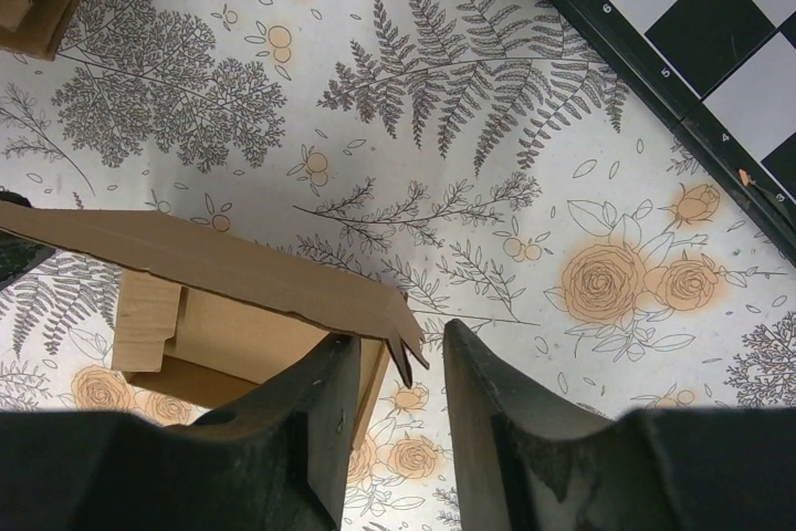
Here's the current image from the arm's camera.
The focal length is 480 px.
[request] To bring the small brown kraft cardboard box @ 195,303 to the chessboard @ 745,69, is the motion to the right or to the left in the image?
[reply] right
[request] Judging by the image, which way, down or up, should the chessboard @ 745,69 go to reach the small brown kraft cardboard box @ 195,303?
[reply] down
